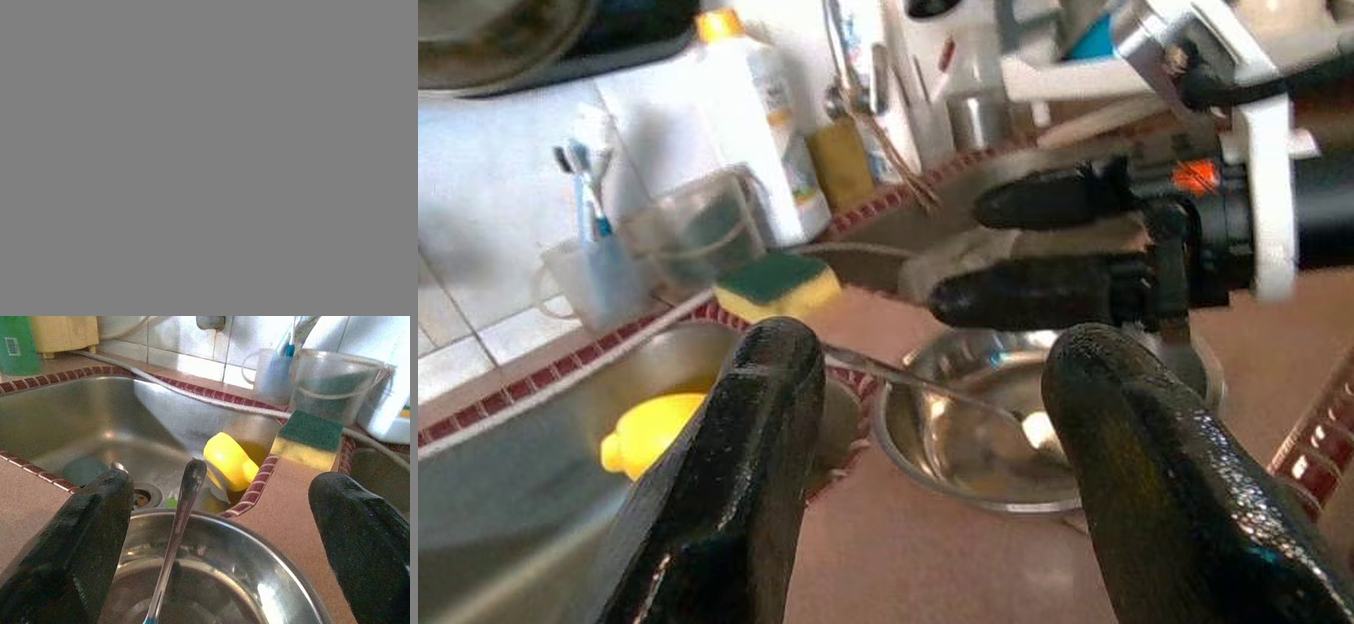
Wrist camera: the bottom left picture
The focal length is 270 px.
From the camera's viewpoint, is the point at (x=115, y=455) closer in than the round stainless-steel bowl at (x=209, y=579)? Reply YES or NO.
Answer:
NO
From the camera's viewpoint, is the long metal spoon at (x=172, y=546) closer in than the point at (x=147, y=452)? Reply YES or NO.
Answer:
YES
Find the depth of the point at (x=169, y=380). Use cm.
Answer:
approx. 52.4 cm
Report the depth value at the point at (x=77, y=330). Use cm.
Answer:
approx. 54.6 cm
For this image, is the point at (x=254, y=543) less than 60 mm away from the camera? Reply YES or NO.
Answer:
NO
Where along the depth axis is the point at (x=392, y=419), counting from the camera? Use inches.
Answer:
approx. 14.3 in
